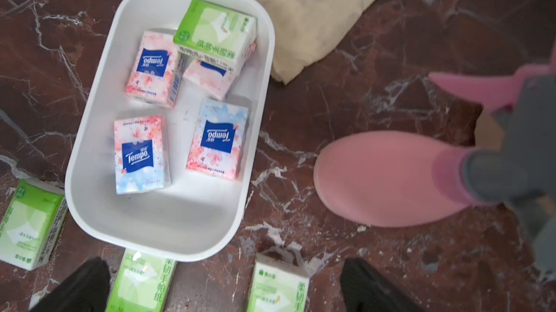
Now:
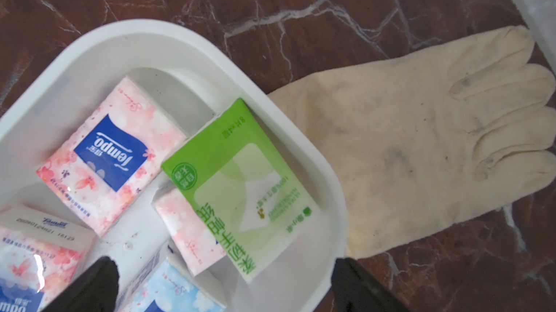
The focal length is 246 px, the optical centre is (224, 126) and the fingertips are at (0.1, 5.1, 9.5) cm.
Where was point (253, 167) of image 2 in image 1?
[211, 15]
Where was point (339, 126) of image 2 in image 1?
[263, 0]
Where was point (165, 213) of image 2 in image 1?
[190, 75]
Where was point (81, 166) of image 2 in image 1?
[142, 74]
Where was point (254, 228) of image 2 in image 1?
[225, 38]
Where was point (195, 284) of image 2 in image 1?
[224, 103]
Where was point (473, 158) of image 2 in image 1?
out of view
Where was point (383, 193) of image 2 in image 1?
[310, 17]
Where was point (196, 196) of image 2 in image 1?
[192, 39]
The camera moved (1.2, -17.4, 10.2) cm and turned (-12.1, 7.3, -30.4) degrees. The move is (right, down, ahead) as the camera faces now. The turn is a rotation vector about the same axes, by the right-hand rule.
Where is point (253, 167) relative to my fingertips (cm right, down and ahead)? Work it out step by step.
Match in image 1: (211, 15)
Lens distortion: small, but non-square pixels can throw off triangulation
Estimated depth ≈ 12.4 cm
Right of the camera ≈ 1.4 cm
Down from the camera ≈ 1.9 cm
From the fingertips = (right, down, depth) - fingertips = (1.4, 1.9, 12.4) - (0.1, 5.1, 9.5) = (1.3, -3.2, 2.9) cm
Between the fingers? no
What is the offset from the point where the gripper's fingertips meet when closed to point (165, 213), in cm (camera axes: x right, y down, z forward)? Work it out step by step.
Match in image 1: (190, 75)
Lens distortion: small
With the camera's turn undone = (190, 75) rotated by (12.1, -7.3, 30.4) degrees = (203, -2)
Parallax in y = -2 - 213 = -215 px
Pixels from centre = -2 - 126 = -128 px
Depth = (focal length × move down - pixels from centre × move ahead) / parallax = (246 × (-17.4) - (-128) × 10.2) / (-215) = (-4280.4 - (-1305.6)) / (-215) = -2974.8 / (-215) = 13.8 cm
Right of the camera ≈ -3.3 cm
Down from the camera ≈ 4.5 cm
From the fingertips = (right, down, depth) - fingertips = (-3.3, 4.5, 13.8) - (0.1, 5.1, 9.5) = (-3.4, -0.6, 4.3) cm
Between the fingers? no
